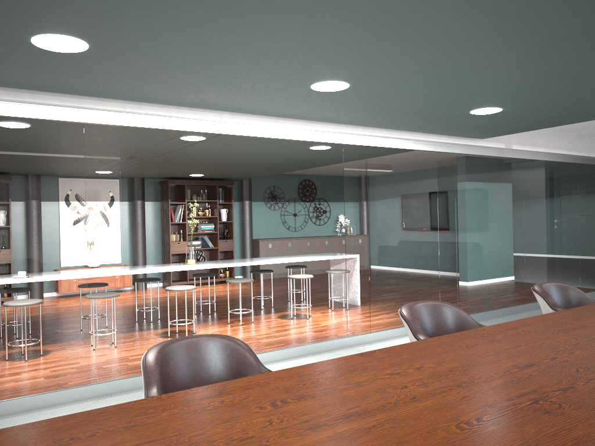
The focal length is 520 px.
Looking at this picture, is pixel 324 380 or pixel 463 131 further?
pixel 463 131

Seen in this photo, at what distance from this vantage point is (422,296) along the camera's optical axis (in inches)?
209

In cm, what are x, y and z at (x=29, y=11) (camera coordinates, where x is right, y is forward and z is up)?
(-107, 205, 84)

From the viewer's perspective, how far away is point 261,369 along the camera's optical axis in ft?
5.93

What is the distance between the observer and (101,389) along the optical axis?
354 centimetres

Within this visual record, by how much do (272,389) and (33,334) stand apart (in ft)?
8.23

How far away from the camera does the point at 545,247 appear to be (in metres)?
6.58

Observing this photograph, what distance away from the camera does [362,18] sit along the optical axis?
2.20 m

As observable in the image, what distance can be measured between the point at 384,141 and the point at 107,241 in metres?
2.76

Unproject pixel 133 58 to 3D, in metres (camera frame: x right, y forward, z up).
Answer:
(-0.85, 2.66, 0.85)

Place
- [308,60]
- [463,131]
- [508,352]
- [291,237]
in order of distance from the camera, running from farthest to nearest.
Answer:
[291,237], [463,131], [308,60], [508,352]

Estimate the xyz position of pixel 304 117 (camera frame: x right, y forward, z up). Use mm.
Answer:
(60, 4251, 875)

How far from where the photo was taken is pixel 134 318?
6466 millimetres

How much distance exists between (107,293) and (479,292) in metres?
4.07

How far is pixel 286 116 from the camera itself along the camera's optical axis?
421 cm

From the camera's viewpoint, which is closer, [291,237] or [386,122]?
[386,122]

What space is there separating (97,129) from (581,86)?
3.30 metres

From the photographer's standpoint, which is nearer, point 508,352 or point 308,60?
point 508,352

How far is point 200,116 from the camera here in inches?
153

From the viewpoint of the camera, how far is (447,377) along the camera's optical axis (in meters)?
1.51

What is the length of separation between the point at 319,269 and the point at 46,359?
8.24 metres

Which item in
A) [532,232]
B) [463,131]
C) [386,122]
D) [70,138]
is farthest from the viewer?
[532,232]

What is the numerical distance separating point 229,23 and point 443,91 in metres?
1.81
